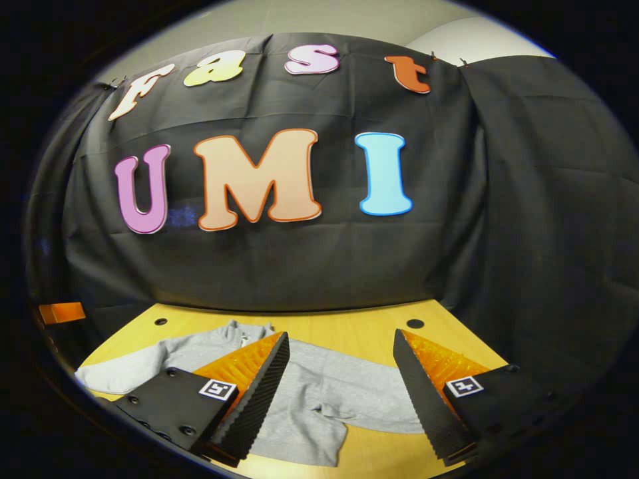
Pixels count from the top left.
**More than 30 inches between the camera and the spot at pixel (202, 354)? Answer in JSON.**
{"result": false}

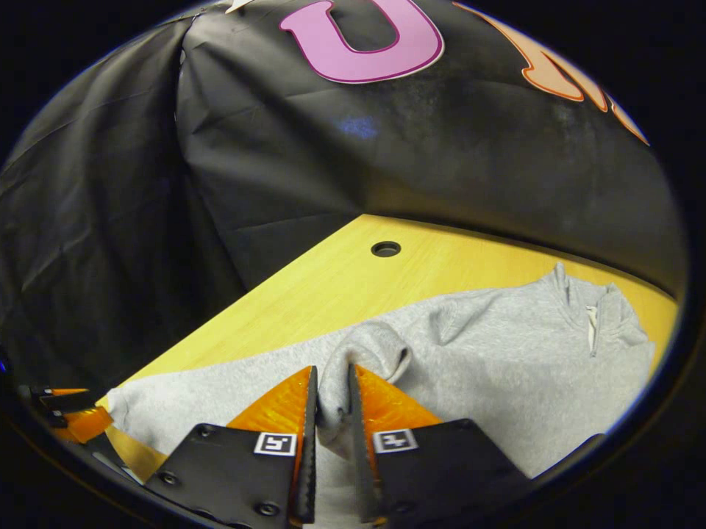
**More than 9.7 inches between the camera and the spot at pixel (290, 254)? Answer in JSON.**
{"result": true}

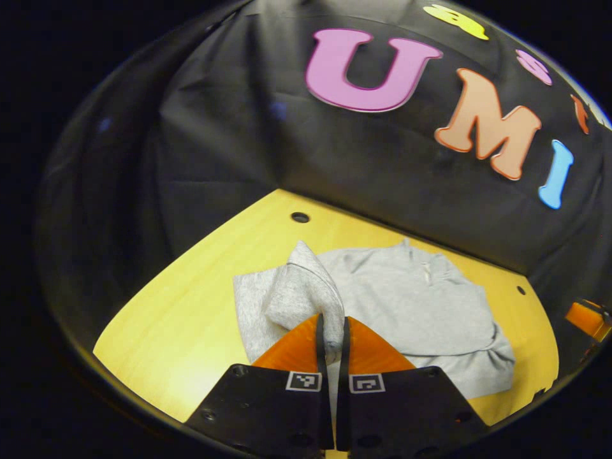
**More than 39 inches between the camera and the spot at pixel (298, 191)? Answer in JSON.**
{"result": false}

